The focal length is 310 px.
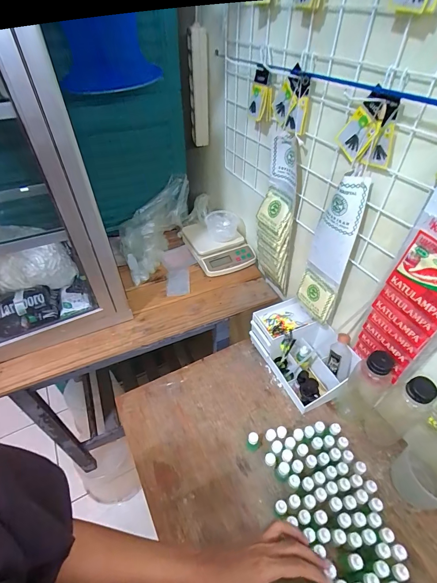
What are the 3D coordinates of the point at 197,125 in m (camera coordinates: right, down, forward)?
(-0.055, -0.440, 0.813)

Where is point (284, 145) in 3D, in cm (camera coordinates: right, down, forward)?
(12.8, -28.1, 59.0)

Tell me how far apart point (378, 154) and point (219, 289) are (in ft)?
1.556

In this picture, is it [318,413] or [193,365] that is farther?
[193,365]

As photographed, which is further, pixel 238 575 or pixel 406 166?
pixel 406 166

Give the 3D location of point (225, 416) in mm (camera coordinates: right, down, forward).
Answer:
(16, 267, 656)

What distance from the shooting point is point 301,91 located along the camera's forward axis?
1.660ft

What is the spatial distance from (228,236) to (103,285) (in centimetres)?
38.4

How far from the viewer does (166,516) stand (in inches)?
20.63

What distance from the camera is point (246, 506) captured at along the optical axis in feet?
1.776

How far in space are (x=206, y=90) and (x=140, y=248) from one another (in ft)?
1.401

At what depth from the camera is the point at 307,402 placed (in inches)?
24.97

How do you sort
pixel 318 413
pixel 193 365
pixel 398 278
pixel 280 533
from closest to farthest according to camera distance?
1. pixel 280 533
2. pixel 398 278
3. pixel 318 413
4. pixel 193 365

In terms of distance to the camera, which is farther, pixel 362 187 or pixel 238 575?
pixel 362 187

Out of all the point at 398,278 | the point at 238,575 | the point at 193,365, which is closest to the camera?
the point at 238,575

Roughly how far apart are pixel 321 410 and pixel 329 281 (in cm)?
28.0

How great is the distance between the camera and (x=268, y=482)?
0.564m

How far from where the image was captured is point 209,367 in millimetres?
738

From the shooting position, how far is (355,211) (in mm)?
494

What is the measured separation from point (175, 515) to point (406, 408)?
446 millimetres

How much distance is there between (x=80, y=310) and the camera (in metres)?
0.675

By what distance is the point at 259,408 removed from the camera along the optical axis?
66.7 cm

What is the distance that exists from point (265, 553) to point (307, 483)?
16.7 cm
